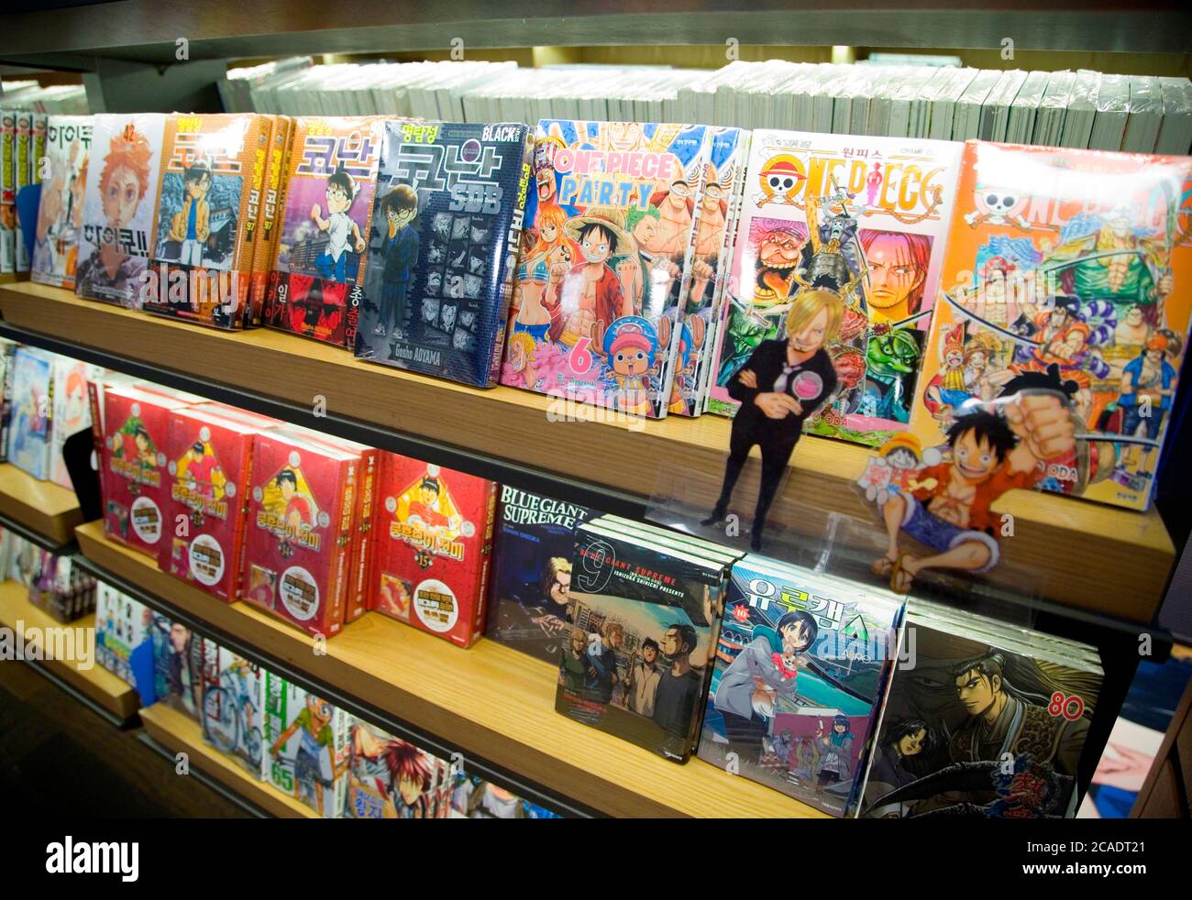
> how far away is the manga book near (847, 255) from the camera in this shot
I need it in centimetres.
54.1
> The blue manga cover near (445, 248) — depth in centimetres?
64.5
> From the viewpoint of this shot, is the spot at (1081, 300) under 60 cm away?
Yes.
> Give me the range from the camera to the spot at (1071, 539). I need it in centimetres.
44.9
> Find the real distance, not the image one, between the manga book near (847, 255) and the blue manga cover near (445, 248). I need it in centimetres.
27.6
